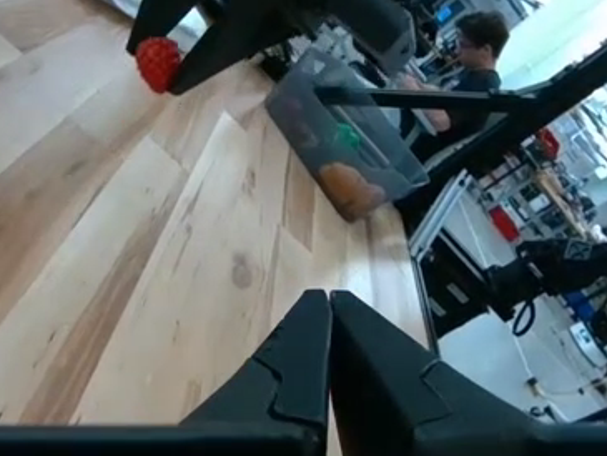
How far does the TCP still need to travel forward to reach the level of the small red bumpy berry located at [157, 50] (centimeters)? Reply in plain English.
The fingertips would come level with the small red bumpy berry located at [157, 50] after a forward move of 17.4 centimeters.

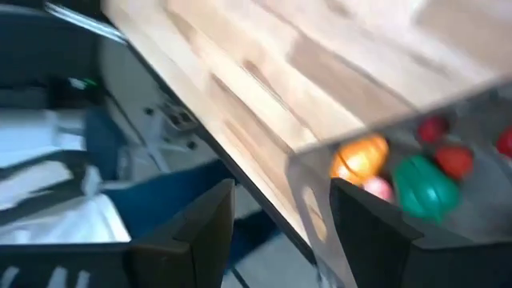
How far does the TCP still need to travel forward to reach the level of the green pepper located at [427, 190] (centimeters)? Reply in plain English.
The fingertips would come level with the green pepper located at [427, 190] after a forward move of 9.1 centimeters.

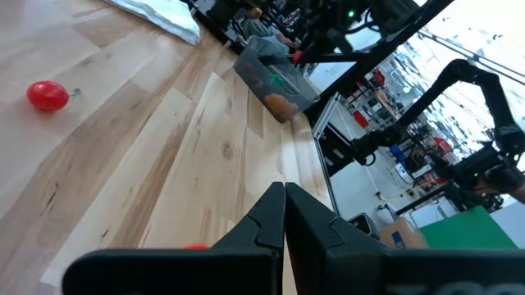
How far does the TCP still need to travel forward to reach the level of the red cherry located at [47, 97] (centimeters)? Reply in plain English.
The fingertips would come level with the red cherry located at [47, 97] after a forward move of 11.1 centimeters.

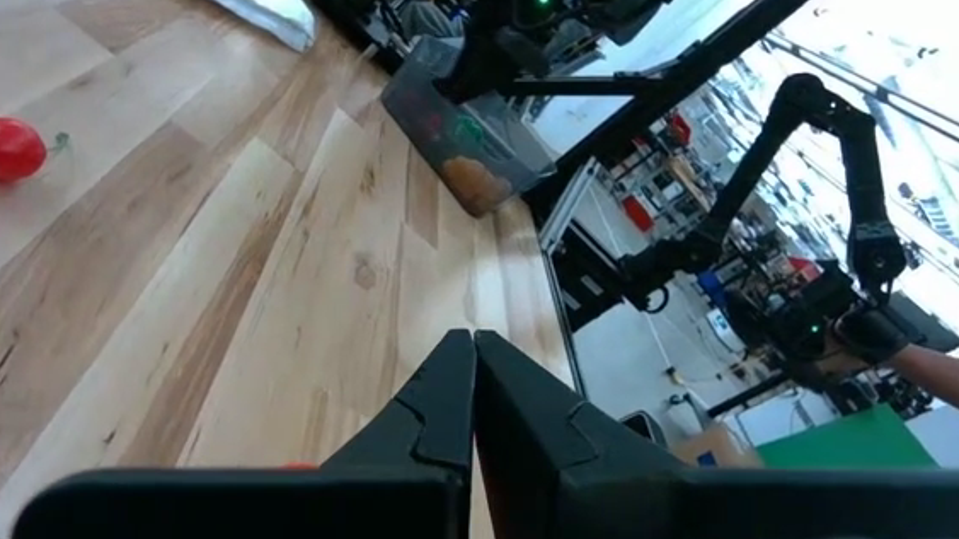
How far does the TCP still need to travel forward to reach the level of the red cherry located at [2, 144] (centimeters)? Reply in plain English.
The fingertips would come level with the red cherry located at [2, 144] after a forward move of 11.6 centimeters.

